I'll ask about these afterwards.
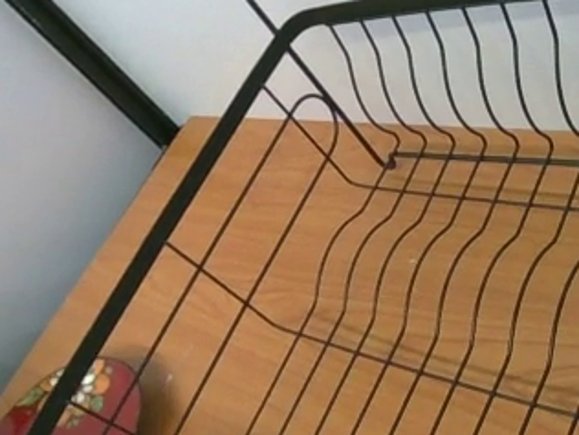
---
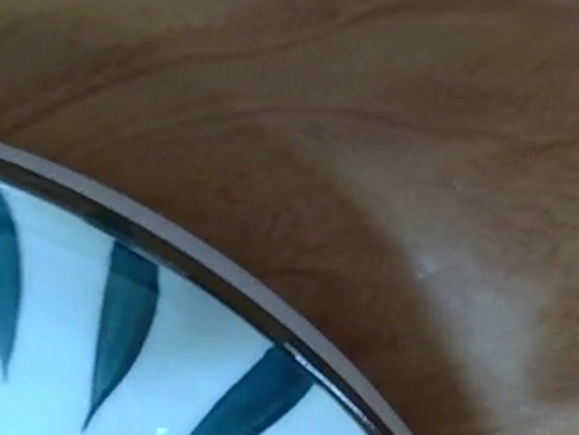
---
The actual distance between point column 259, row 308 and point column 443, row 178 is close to 3 centimetres.
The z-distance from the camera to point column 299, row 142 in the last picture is 10 centimetres.
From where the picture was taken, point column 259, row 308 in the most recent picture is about 9 centimetres away.
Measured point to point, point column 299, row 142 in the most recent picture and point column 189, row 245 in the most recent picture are 2 centimetres apart.
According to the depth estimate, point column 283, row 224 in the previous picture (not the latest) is 65 centimetres from the camera.
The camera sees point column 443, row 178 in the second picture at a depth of 10 centimetres.
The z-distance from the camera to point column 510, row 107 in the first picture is 53 centimetres.
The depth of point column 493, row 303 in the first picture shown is 47 centimetres.
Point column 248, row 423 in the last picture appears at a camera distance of 11 centimetres.
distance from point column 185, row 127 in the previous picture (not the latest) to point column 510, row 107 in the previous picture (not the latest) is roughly 43 centimetres
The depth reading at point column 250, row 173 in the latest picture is 10 centimetres.
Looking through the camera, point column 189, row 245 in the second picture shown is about 9 centimetres away.
